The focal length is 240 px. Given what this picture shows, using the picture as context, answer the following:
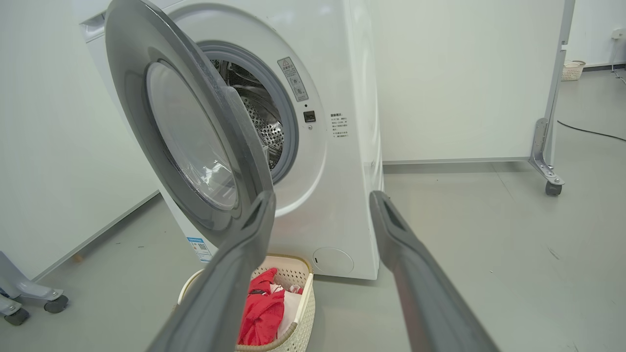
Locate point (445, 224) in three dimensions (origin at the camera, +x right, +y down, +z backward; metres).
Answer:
(0.465, 0.105, -0.811)

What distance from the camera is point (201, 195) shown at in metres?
0.59

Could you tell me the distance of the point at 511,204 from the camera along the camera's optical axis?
0.82m

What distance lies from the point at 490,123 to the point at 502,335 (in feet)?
2.55

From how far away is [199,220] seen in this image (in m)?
0.58

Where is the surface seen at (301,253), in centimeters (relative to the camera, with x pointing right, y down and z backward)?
(-2.9, 16.9, -67.1)

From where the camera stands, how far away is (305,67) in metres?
0.42

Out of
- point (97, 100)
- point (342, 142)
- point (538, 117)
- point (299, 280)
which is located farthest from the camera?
point (97, 100)

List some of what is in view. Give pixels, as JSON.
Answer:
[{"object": "dimpled drum", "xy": [254, 112]}]

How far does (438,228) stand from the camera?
0.80 metres

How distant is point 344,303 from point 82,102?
54.69 inches

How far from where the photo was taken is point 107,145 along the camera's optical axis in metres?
1.15

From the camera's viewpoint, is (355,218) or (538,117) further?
(538,117)

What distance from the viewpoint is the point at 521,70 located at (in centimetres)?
79.3

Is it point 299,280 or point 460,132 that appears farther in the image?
point 460,132

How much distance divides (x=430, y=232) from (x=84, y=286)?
134.2cm

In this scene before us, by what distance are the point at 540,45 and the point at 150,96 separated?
117.7 cm

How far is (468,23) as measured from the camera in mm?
771
